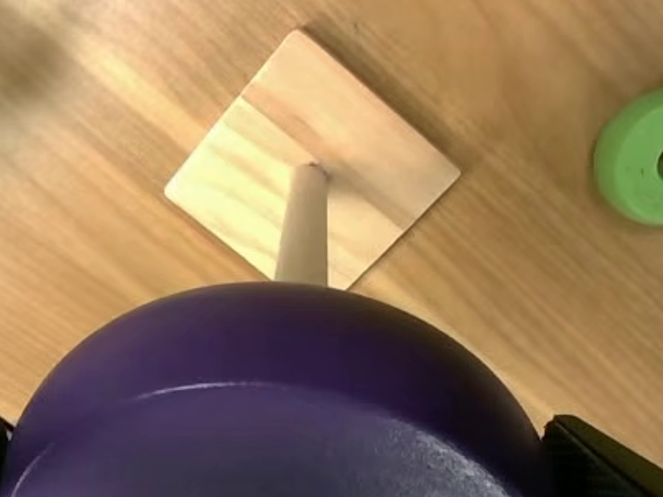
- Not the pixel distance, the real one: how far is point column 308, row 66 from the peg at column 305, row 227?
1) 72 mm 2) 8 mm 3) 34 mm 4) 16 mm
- 1
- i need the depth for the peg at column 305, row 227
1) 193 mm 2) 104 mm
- 1
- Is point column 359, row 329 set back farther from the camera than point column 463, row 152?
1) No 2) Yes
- 1
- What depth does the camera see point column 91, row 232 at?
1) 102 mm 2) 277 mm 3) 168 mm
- 2
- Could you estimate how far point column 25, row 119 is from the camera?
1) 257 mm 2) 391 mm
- 1
